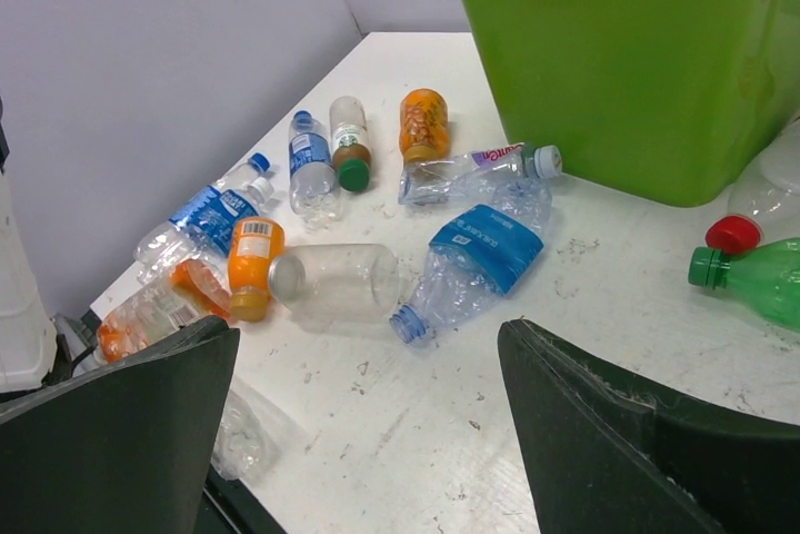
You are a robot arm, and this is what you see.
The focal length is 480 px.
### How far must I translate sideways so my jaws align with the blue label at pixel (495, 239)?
right 11.5 cm

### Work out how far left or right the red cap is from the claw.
right 26.9 cm

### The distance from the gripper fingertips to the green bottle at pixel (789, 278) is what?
32.4 cm

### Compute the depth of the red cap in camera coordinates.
35.4 cm

